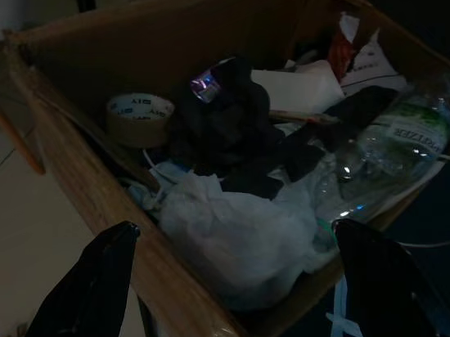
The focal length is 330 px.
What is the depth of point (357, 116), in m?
0.32
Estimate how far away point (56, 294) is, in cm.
7.4
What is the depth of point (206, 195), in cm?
23.4
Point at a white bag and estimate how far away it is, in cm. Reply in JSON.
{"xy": [248, 246], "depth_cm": 21.3}
